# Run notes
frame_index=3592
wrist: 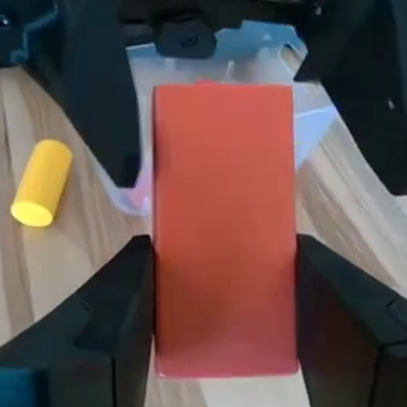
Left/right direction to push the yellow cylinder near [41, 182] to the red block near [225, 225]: right.
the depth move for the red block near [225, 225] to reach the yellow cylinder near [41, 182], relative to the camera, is farther
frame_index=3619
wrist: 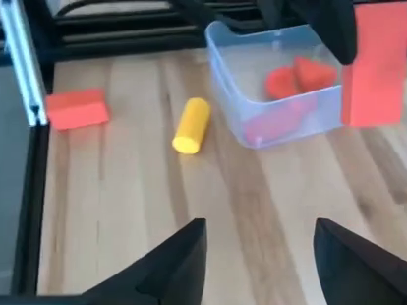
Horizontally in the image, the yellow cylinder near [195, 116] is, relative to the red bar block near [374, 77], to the left.
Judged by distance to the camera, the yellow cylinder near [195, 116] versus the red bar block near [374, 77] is farther.
